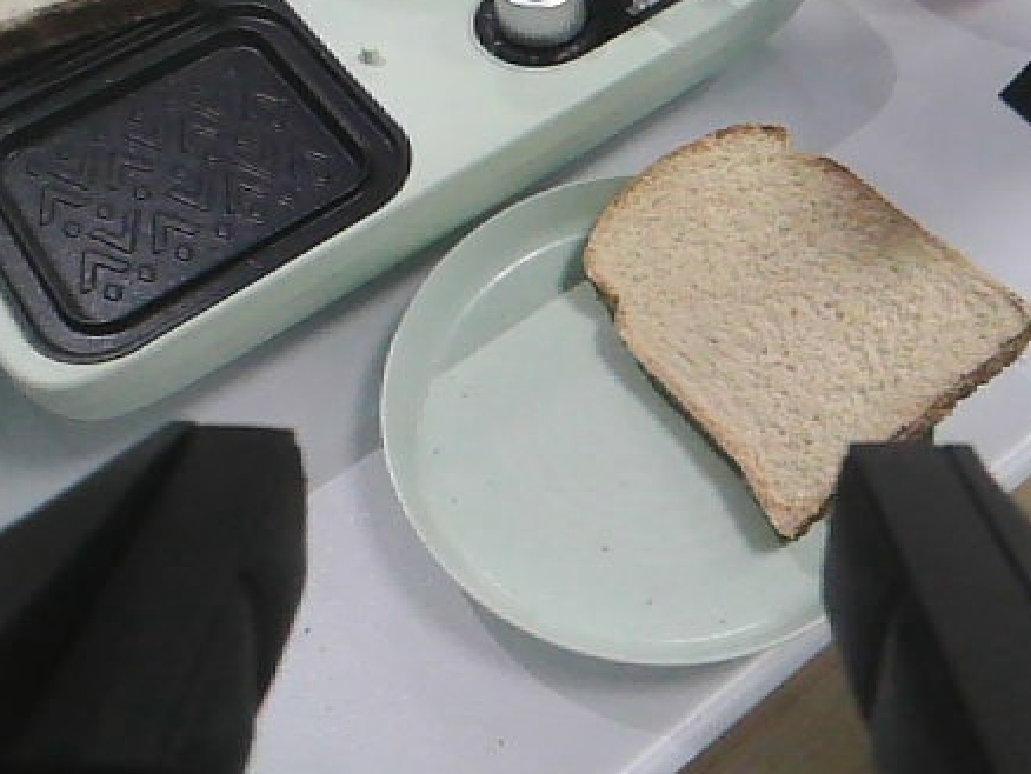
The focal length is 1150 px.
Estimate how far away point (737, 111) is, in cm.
49.2
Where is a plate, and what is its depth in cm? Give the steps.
Location: (559, 485)
Opposite edges: (457, 244), (693, 662)
Size in the image = sqrt((693 - 457)^2 + (662 - 244)^2) = 480 px
Real size: about 16.7 cm
Distance from the camera = focal length * real size / size in the image = 1150 * 16.7 / 480 = 40.0 cm
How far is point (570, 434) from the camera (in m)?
0.399
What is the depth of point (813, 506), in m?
0.360
